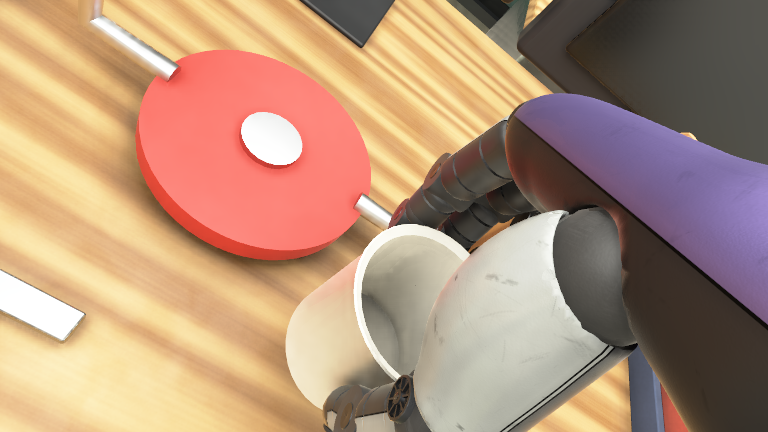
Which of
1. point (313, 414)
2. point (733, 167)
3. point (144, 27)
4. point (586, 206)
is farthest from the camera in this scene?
point (144, 27)

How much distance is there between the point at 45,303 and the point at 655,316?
34.3cm

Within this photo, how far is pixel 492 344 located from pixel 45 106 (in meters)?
0.398

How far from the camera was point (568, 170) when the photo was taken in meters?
0.144

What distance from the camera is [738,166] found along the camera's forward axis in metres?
0.103

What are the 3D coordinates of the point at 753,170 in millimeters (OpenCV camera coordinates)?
(81, -10, 100)

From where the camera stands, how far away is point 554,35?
506 millimetres

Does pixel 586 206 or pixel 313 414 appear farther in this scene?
pixel 313 414

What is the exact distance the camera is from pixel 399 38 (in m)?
0.675

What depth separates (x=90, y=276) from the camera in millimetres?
325

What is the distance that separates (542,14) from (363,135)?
0.241 meters

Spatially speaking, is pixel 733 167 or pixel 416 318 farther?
pixel 416 318

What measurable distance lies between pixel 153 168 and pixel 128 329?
118 millimetres

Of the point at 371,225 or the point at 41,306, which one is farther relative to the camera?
the point at 371,225

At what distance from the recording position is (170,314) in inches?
13.46

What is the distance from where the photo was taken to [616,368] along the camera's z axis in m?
0.598

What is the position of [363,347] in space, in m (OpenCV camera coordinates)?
(-0.010, 0.066, 0.230)

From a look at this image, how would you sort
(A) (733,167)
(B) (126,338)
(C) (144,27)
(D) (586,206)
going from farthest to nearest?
(C) (144,27), (B) (126,338), (D) (586,206), (A) (733,167)

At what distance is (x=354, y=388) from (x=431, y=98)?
0.503m

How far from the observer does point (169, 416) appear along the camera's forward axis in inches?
12.32

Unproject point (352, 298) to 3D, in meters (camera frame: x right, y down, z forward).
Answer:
(-0.016, 0.043, 0.237)

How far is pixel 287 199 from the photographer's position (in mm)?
394

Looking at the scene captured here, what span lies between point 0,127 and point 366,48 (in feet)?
1.368
